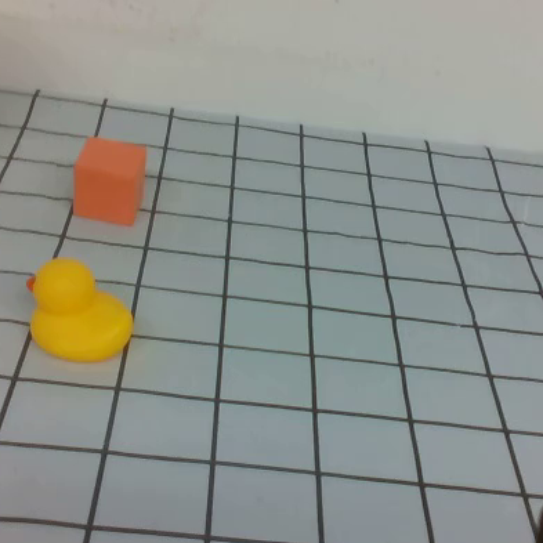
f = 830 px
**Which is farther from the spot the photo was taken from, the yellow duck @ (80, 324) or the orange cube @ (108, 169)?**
The orange cube is the farther one.

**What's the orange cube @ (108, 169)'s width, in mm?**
Roughly 38 mm.

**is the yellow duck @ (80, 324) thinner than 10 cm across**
yes

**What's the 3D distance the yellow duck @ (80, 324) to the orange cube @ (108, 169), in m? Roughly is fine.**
The distance is about 0.11 m.

